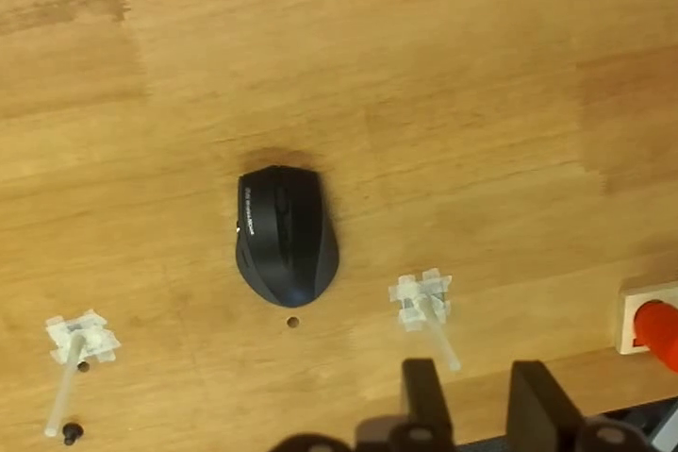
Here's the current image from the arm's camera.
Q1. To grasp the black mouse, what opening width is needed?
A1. I'd put it at 6.7 cm.

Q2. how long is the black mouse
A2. Around 9.5 cm, longest side.

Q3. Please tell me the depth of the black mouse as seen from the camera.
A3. Around 45.5 cm.

